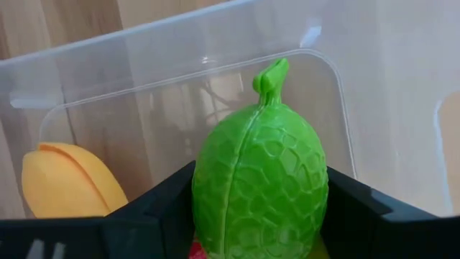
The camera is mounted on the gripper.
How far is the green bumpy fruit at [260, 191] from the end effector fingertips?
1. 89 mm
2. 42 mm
2. 42 mm
